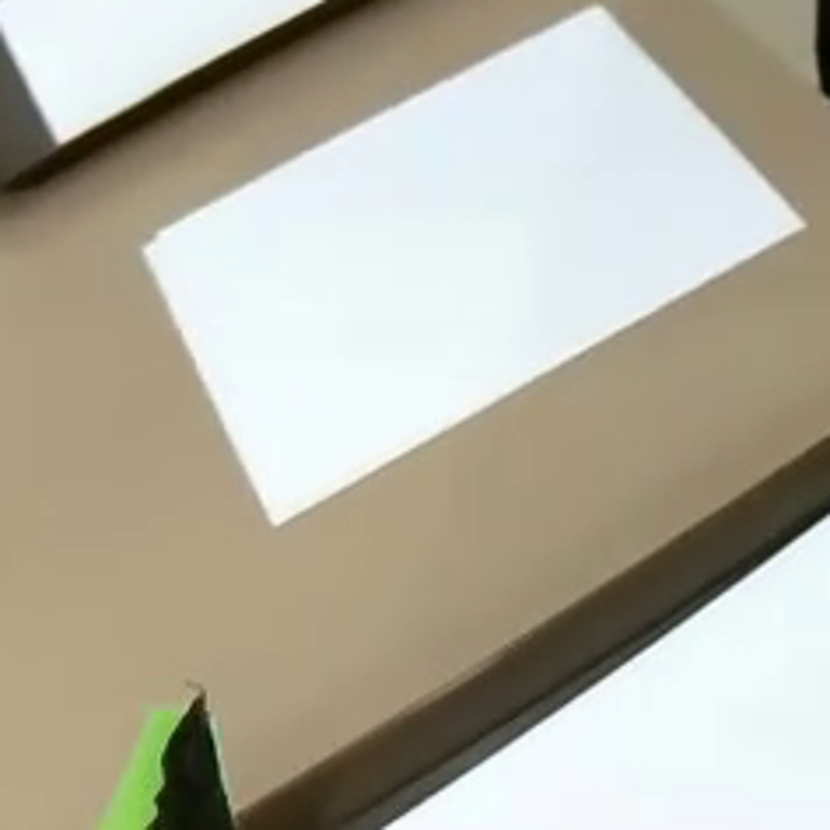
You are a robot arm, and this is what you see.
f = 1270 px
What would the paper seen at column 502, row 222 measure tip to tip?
about 303 mm

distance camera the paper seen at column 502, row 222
about 665 mm

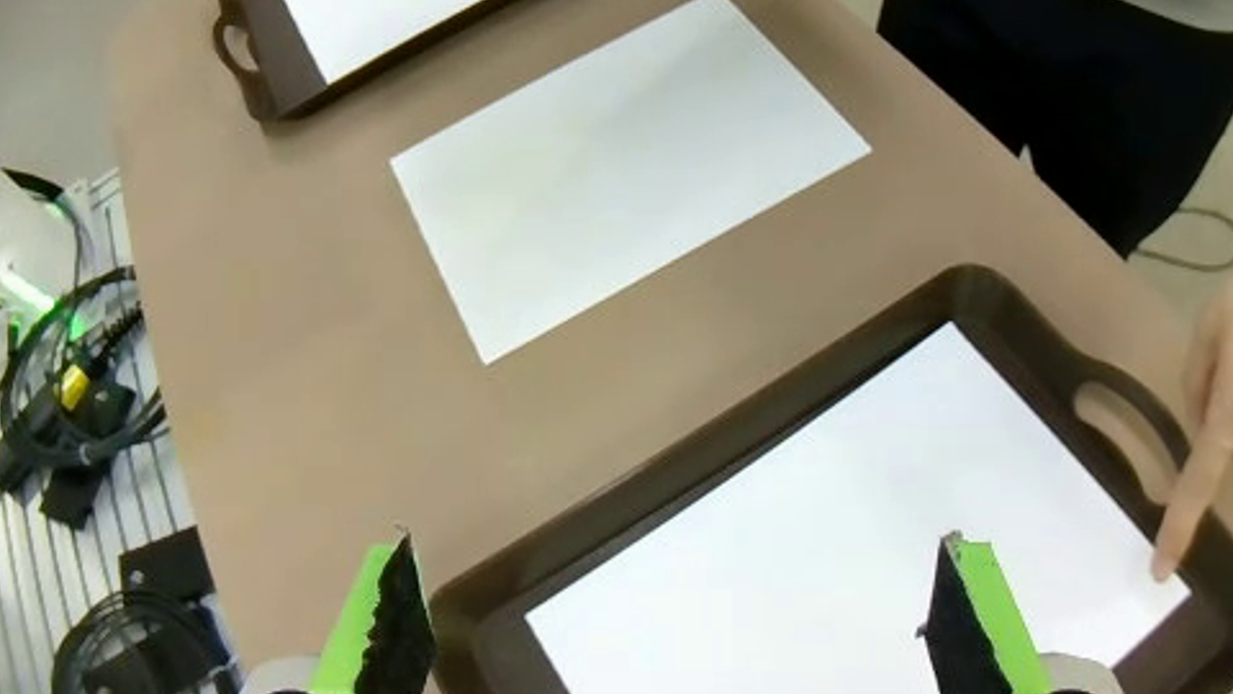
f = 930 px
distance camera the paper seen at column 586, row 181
about 647 mm

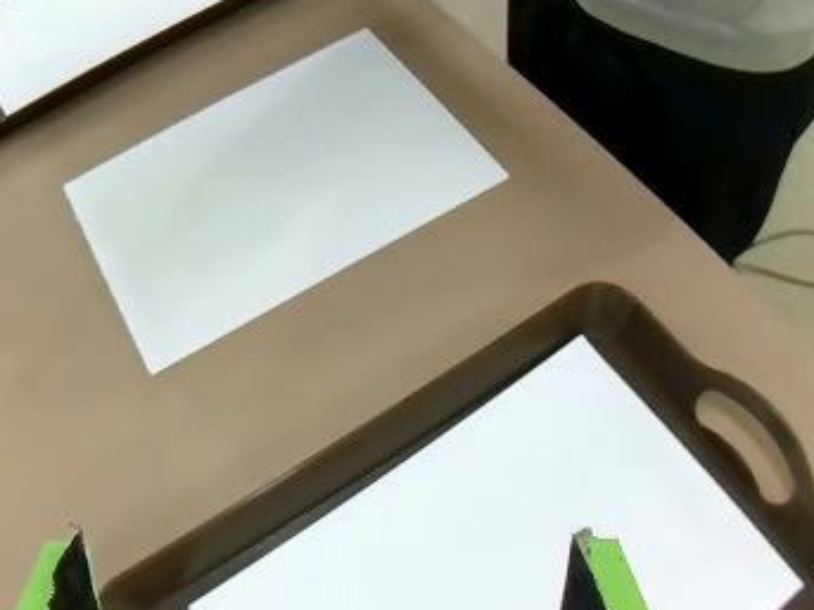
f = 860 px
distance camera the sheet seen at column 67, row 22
about 803 mm

